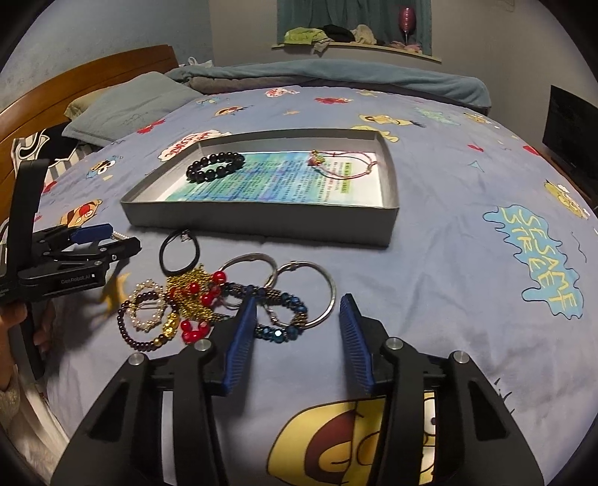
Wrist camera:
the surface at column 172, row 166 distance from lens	30 cm.
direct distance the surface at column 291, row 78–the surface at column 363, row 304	117 cm.
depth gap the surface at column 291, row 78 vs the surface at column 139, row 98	20 cm.
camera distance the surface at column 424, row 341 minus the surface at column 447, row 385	5 cm.
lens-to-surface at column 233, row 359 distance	7 cm.
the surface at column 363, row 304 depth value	13 cm.
